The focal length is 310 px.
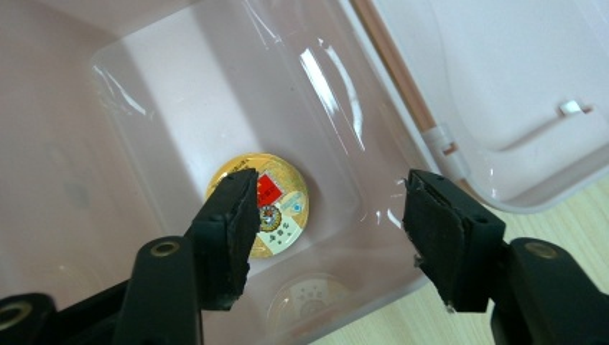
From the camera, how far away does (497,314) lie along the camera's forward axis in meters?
0.066

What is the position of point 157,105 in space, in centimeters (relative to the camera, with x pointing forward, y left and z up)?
(23.5, 11.1, 5.0)

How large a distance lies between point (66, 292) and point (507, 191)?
0.900ft

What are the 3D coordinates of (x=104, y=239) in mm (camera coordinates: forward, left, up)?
(226, 146, -49)

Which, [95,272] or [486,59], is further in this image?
[95,272]

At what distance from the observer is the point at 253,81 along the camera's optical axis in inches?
9.27

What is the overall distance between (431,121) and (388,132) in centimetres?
12.0

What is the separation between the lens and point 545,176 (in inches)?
5.27

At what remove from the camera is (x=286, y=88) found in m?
0.234

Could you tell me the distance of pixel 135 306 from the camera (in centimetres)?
5.2

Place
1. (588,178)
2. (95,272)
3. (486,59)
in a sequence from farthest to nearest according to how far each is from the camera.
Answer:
(95,272), (486,59), (588,178)

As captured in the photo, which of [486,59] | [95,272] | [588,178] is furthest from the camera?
[95,272]

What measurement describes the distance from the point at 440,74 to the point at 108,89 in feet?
0.761

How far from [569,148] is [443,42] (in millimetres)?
73

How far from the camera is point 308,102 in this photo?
9.15 inches

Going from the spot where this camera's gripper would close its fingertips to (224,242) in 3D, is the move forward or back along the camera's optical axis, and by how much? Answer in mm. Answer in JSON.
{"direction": "back", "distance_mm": 38}

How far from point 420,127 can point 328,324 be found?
7.5cm

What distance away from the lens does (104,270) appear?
226 mm

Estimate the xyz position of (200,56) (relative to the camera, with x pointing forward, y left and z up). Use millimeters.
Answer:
(237, 79, 88)

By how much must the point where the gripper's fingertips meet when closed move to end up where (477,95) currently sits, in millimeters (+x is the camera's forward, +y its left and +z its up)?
(29, -70, 41)

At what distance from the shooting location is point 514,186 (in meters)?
0.133

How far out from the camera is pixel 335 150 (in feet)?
0.754

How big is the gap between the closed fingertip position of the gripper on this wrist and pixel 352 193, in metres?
0.120

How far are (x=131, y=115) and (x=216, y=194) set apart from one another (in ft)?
0.614

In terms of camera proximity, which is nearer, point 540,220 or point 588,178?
point 588,178

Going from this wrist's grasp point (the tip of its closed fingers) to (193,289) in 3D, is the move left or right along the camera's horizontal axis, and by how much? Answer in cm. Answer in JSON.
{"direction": "left", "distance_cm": 2.9}

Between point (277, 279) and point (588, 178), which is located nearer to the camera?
point (588, 178)
